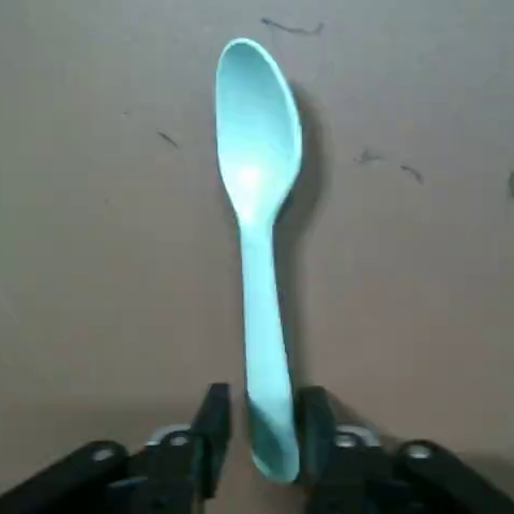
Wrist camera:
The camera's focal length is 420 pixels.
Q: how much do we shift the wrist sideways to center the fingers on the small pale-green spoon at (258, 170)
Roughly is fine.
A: 3 mm to the left
